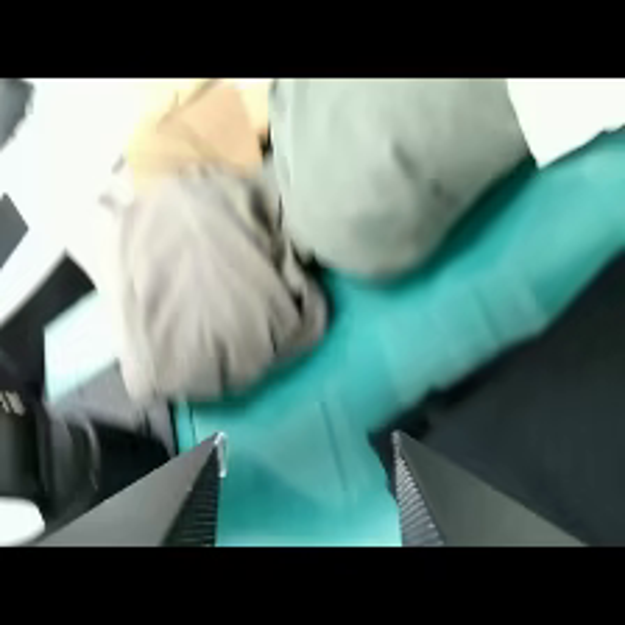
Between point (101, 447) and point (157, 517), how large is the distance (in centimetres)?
31.9

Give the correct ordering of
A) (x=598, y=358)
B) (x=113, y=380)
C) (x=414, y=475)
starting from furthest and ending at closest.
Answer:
(x=113, y=380) > (x=598, y=358) > (x=414, y=475)

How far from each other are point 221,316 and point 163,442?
0.421 feet

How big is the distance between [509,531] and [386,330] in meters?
0.286

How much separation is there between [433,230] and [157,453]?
24.6cm

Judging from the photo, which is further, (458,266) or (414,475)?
(458,266)

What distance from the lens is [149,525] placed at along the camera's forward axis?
110 millimetres

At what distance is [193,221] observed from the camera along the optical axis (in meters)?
0.395

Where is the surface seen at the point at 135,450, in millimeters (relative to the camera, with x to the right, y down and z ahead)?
(-94, 72, 442)

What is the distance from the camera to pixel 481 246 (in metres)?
0.370

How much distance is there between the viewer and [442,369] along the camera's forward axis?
36.0 centimetres

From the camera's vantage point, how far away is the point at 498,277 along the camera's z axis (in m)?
0.357

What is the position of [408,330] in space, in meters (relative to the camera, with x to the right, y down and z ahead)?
(0.082, -0.010, 0.383)

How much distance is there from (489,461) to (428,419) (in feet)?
0.138

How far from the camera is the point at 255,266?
394 millimetres

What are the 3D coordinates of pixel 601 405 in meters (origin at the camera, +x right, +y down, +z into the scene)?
(0.154, 0.028, 0.300)

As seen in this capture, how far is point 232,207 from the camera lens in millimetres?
404

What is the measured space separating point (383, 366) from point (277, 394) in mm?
79

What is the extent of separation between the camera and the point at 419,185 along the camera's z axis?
342mm

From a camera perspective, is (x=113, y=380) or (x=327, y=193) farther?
(x=113, y=380)

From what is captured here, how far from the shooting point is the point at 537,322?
33.5cm

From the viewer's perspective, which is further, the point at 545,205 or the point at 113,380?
the point at 113,380

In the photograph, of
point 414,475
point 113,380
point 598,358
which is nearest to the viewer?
point 414,475
